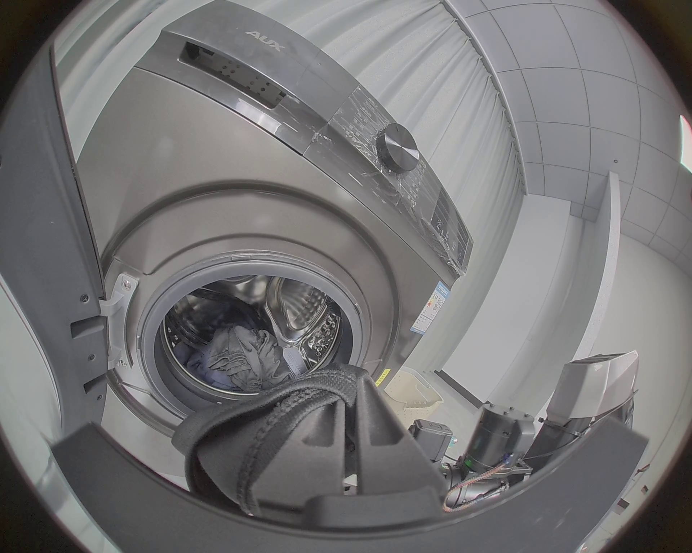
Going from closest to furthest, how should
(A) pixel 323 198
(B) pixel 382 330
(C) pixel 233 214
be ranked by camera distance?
(C) pixel 233 214 < (A) pixel 323 198 < (B) pixel 382 330

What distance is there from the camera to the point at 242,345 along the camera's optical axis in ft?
1.206

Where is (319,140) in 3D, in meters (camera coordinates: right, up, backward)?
(-0.025, 0.133, -0.156)

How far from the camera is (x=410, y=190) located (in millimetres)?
224

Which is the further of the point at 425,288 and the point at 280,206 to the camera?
the point at 425,288

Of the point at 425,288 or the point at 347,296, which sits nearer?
the point at 347,296

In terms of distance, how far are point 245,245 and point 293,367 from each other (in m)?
0.385

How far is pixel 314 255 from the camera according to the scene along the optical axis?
212 millimetres

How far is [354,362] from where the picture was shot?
307 millimetres

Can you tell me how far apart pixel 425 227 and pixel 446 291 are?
17.7 cm

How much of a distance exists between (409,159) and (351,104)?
92 mm

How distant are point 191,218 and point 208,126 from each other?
8.4 centimetres

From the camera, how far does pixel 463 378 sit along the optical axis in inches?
73.74

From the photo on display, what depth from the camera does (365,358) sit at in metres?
0.325

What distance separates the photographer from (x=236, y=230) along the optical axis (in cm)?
16.3

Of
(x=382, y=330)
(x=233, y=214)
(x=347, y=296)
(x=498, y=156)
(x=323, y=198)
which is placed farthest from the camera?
(x=498, y=156)

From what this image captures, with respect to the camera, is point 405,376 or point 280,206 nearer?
point 280,206

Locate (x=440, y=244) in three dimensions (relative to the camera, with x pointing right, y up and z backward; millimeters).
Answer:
(158, 53, -287)

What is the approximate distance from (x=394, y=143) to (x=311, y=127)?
95 mm

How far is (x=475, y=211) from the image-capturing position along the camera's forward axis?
52.41 inches

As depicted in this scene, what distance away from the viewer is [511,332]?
64.65 inches

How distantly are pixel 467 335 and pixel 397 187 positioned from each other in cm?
249.0

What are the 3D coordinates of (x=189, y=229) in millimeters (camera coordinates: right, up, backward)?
(-145, 44, -140)
